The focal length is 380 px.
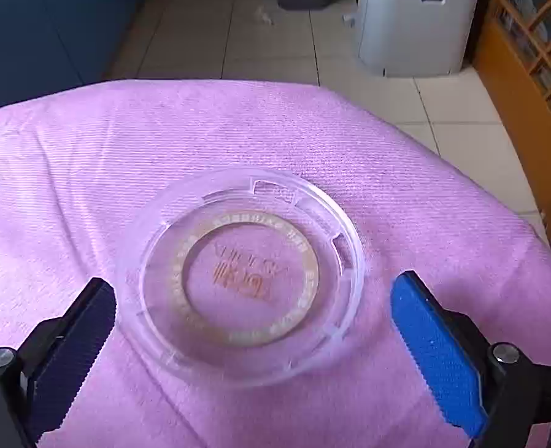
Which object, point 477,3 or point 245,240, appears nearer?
point 245,240

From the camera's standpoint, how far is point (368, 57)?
1018 mm

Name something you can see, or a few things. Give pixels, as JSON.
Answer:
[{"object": "clear plastic lid", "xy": [249, 280]}]

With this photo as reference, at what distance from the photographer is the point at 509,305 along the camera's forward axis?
126 millimetres

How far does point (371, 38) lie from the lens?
95.5 centimetres

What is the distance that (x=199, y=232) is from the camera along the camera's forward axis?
14.9cm

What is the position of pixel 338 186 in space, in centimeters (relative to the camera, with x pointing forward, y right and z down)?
(15.7, 2.7, -1.6)

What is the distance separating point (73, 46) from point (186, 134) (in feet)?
3.233

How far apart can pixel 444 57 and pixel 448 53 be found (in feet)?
0.062

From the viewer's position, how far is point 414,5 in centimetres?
81.8

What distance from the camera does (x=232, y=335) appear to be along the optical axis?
128 millimetres

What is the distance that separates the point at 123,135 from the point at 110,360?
0.112 m

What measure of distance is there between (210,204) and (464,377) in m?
0.118

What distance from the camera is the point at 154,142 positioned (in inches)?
6.89

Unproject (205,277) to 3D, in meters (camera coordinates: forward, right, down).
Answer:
(0.139, -0.026, 0.021)

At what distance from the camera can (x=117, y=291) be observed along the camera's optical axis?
5.44 inches

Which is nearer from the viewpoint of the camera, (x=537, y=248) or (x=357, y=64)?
(x=537, y=248)
